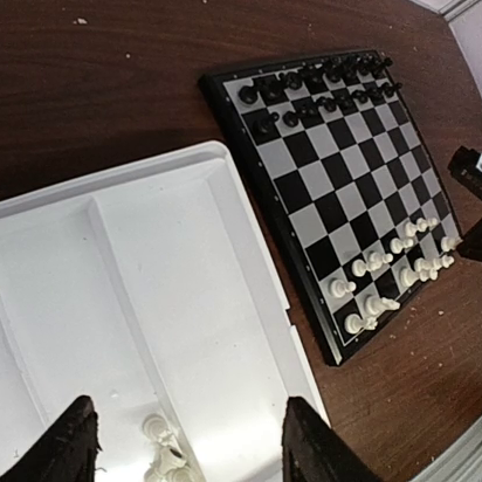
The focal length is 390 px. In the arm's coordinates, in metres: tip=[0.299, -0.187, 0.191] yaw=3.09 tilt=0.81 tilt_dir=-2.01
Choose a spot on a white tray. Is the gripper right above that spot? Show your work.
White tray: pixel (121, 286)
Spot straight below the gripper: (95, 363)
Gap right in the picture ≈ 0.014 m
Gap up in the picture ≈ 0.055 m
Picture right, in the arm's axes = (cos(yaw), sin(yaw)) = (cos(3.09), sin(3.09)) = (-0.999, 0.052)
Picture up, in the arm's axes = (-sin(yaw), cos(yaw)) = (-0.052, -0.999)
Move = gap right × picture right + gap up × picture up = 0.014 × (-0.999, 0.052) + 0.055 × (-0.052, -0.999) = (-0.017, -0.054) m
Goal = tip + move = (0.299, -0.187) + (-0.017, -0.054) = (0.282, -0.241) m
Length of the move = √((-0.017)² + (-0.054)²) = 0.057 m
Lined up (within 0.02 m)? 0.057 ≥ 0.02, so no
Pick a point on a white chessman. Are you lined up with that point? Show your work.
White chessman: pixel (376, 305)
Spot straight below the gripper: (95, 363)
Gap right in the picture ≈ 0.241 m
Gap up in the picture ≈ 0.041 m
Picture right, in the arm's axes = (cos(yaw), sin(yaw)) = (cos(3.09), sin(3.09)) = (-0.999, 0.052)
Picture up, in the arm's axes = (-sin(yaw), cos(yaw)) = (-0.052, -0.999)
Move = gap right × picture right + gap up × picture up = 0.241 × (-0.999, 0.052) + 0.041 × (-0.052, -0.999) = (-0.243, -0.028) m
Goal = tip + move = (0.299, -0.187) + (-0.243, -0.028) = (0.056, -0.215) m
Length of the move = √((-0.243)² + (-0.028)²) = 0.245 m
Lined up (within 0.02 m)? 0.245 ≥ 0.02, so no
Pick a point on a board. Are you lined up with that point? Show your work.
Board: pixel (338, 180)
Spot straight below the gripper: (95, 363)
Gap right in the picture ≈ 0.214 m
Gap up in the picture ≈ 0.161 m
Picture right, in the arm's axes = (cos(yaw), sin(yaw)) = (cos(3.09), sin(3.09)) = (-0.999, 0.052)
Picture up, in the arm's axes = (-sin(yaw), cos(yaw)) = (-0.052, -0.999)
Move = gap right × picture right + gap up × picture up = 0.214 × (-0.999, 0.052) + 0.161 × (-0.052, -0.999) = (-0.222, -0.150) m
Goal = tip + move = (0.299, -0.187) + (-0.222, -0.150) = (0.077, -0.337) m
Length of the move = √((-0.222)² + (-0.150)²) = 0.268 m
Lined up (within 0.02 m)? 0.268 ≥ 0.02, so no
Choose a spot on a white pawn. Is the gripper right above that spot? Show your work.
White pawn: pixel (355, 323)
Spot straight below the gripper: (95, 363)
Gap right in the picture ≈ 0.215 m
Gap up in the picture ≈ 0.027 m
Picture right, in the arm's axes = (cos(yaw), sin(yaw)) = (cos(3.09), sin(3.09)) = (-0.999, 0.052)
Picture up, in the arm's axes = (-sin(yaw), cos(yaw)) = (-0.052, -0.999)
Move = gap right × picture right + gap up × picture up = 0.215 × (-0.999, 0.052) + 0.027 × (-0.052, -0.999) = (-0.216, -0.016) m
Goal = tip + move = (0.299, -0.187) + (-0.216, -0.016) = (0.083, -0.203) m
Length of the move = √((-0.216)² + (-0.016)²) = 0.217 m
Lined up (within 0.02 m)? 0.217 ≥ 0.02, so no
